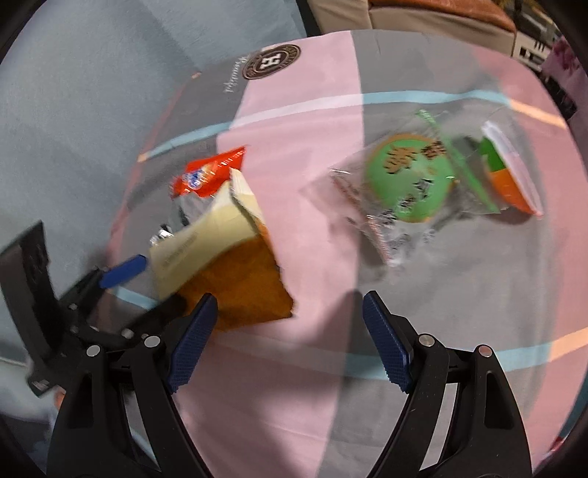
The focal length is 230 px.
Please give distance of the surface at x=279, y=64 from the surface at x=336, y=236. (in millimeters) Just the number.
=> 230
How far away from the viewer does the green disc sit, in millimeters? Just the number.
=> 102
